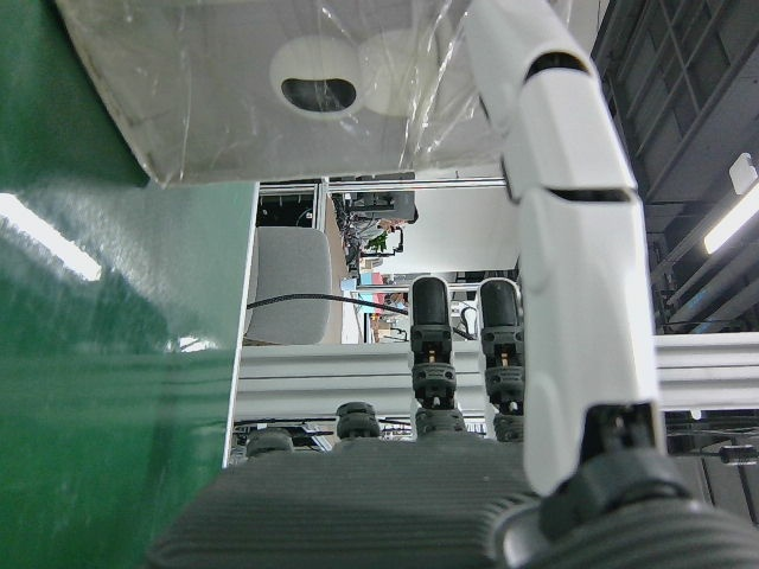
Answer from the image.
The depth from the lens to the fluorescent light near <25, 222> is 14.6 cm.
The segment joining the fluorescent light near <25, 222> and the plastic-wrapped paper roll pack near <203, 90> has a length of 7.1 cm.
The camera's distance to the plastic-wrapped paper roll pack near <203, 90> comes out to 18.3 cm.
